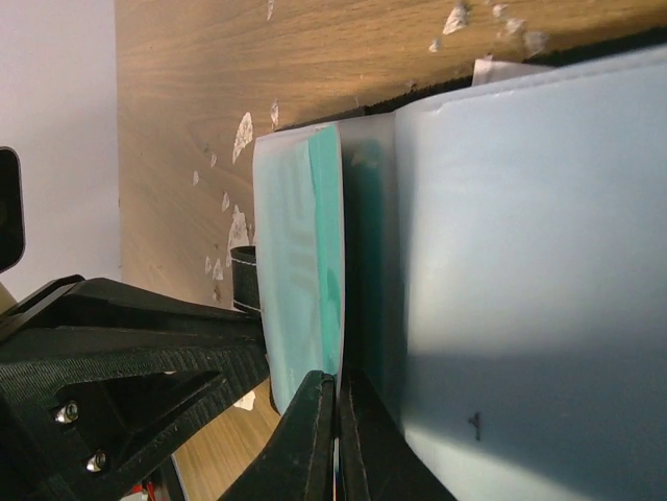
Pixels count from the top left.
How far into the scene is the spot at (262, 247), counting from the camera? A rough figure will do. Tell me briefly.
Close to 14 centimeters.

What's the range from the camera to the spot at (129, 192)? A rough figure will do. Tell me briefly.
Close to 45 centimeters.

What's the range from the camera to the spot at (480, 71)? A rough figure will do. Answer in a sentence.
I'd say 8 centimeters.

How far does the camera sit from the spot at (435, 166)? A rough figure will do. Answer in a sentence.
The camera is 9 centimeters from the spot at (435, 166).

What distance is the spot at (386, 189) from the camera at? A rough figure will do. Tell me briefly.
10 centimeters.

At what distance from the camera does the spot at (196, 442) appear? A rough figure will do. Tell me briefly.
27 centimeters from the camera.

